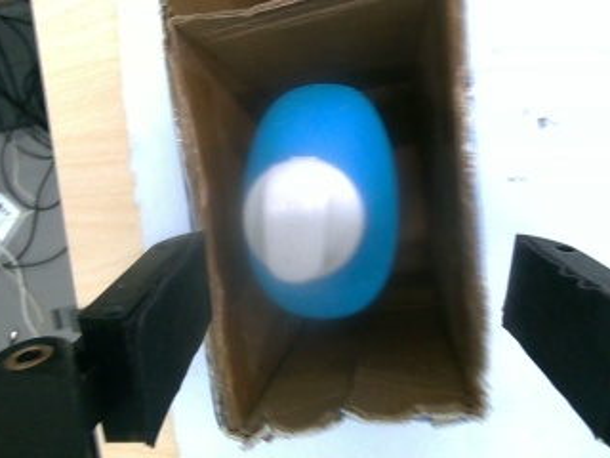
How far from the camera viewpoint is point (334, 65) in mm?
213

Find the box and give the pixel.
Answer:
[450, 191]

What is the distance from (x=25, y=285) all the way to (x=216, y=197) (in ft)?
4.042

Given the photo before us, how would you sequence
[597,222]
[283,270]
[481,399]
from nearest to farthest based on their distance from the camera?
[283,270]
[481,399]
[597,222]

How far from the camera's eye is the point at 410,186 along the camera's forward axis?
0.949 ft

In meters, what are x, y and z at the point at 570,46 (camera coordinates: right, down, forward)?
(0.176, -0.121, 0.267)

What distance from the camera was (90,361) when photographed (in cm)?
6.7

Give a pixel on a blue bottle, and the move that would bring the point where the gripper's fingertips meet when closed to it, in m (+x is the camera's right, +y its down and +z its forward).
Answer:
(323, 220), offset (-0.008, -0.010, -0.009)

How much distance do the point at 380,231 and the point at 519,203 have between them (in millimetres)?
197

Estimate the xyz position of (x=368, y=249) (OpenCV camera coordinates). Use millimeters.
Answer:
(20, 6, 126)

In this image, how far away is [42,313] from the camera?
1.139 metres

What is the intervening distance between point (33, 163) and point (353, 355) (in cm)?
119.0

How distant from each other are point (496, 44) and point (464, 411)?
0.245m

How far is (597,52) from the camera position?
0.264 metres

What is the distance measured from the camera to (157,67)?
329 millimetres

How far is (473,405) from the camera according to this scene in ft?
0.449

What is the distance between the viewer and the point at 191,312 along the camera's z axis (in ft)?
0.296

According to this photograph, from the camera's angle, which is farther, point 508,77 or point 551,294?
point 508,77

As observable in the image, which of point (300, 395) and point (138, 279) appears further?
point (300, 395)
